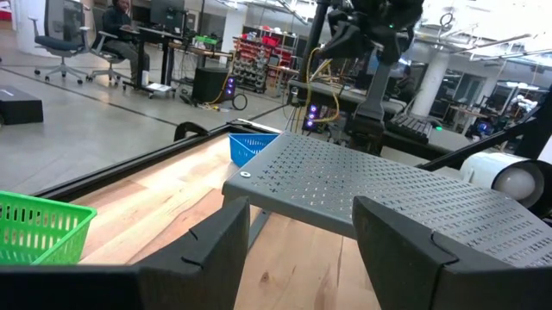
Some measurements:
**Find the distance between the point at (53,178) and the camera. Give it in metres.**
1.85

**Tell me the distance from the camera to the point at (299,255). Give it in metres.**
0.37

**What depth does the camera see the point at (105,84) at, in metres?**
4.22

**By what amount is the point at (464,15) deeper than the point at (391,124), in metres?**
2.51

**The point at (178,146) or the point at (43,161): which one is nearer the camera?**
point at (178,146)

